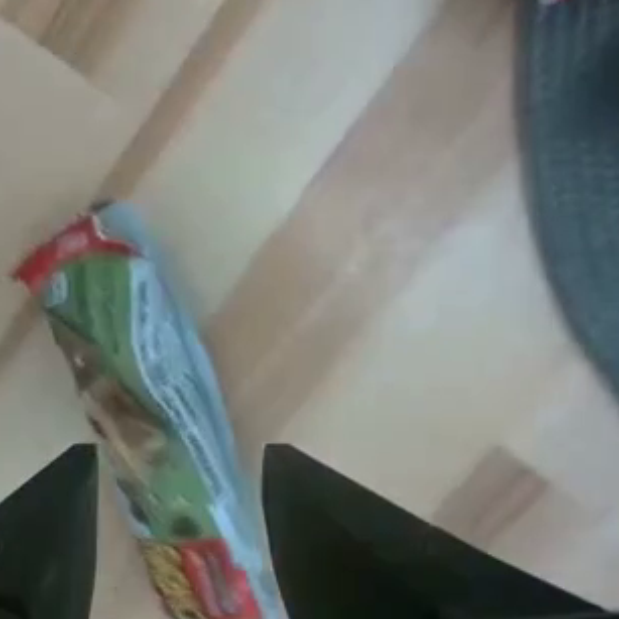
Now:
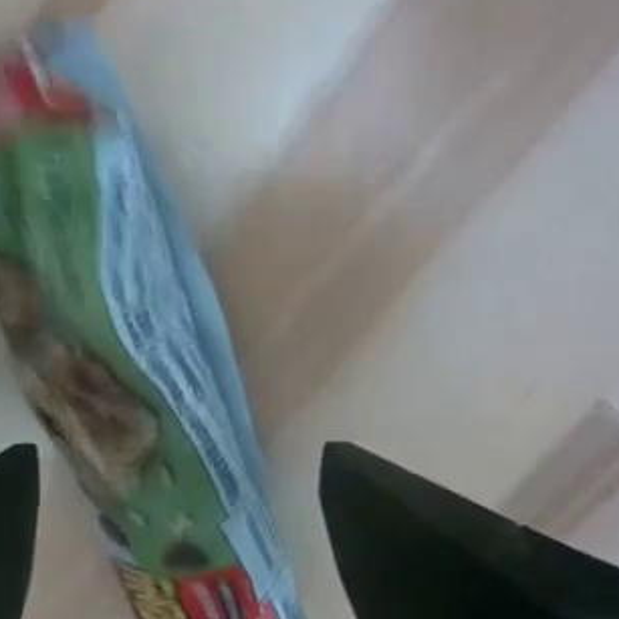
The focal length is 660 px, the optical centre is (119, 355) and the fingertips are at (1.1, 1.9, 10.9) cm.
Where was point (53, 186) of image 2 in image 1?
[104, 288]
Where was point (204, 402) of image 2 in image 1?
[198, 424]
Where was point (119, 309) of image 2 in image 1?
[143, 363]
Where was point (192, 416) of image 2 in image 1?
[189, 431]
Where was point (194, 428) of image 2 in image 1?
[189, 439]
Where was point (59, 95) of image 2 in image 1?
[109, 237]
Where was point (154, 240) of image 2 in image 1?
[166, 322]
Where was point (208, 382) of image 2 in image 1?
[202, 412]
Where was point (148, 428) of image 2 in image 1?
[159, 436]
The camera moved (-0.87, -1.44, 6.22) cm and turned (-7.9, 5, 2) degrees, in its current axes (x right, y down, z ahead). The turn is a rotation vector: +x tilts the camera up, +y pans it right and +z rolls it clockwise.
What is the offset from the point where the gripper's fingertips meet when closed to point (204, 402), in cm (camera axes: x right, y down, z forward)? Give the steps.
In image 1: (198, 424)
Lens distortion: small
Without the rotation = (198, 424) rotated by (7.9, -5, -2) degrees = (140, 331)
Disparity in y = 331 - 402 = -71 px
Pixels from centre = 331 - 355 = -24 px
Depth = (focal length × move down - pixels from centre × move ahead) / disparity = (660 × (-1.44) - (-24) × 6.22) / (-71) = (-950.4 - (-149.28)) / (-71) = -801.12 / (-71) = 11.3 cm
Right of the camera = (x - centre x) × depth / focal length = (204 - 119) × 11.3 / 660 = 1.5 cm
Down from the camera = (y - centre y) × depth / focal length = (402 - 355) × 11.3 / 660 = 0.8 cm
Offset = (right, down, depth) - fingertips = (1.5, 0.8, 11.3) - (1.1, 1.9, 10.9) = (0.4, -1.1, 0.4) cm
Between the fingers? maybe
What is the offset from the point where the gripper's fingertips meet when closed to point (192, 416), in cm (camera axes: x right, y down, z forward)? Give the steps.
In image 1: (189, 431)
Lens distortion: small
Without the rotation = (189, 431) rotated by (7.9, -5, -2) degrees = (132, 338)
Disparity in y = 338 - 416 = -78 px
Pixels from centre = 338 - 355 = -17 px
Depth = (focal length × move down - pixels from centre × move ahead) / disparity = (660 × (-1.44) - (-17) × 6.22) / (-78) = (-950.4 - (-105.74)) / (-78) = -844.66 / (-78) = 10.8 cm
Right of the camera = (x - centre x) × depth / focal length = (192 - 119) × 10.8 / 660 = 1.2 cm
Down from the camera = (y - centre y) × depth / focal length = (416 - 355) × 10.8 / 660 = 1.0 cm
Offset = (right, down, depth) - fingertips = (1.2, 1.0, 10.8) - (1.1, 1.9, 10.9) = (0.1, -0.9, -0.1) cm
Between the fingers? yes
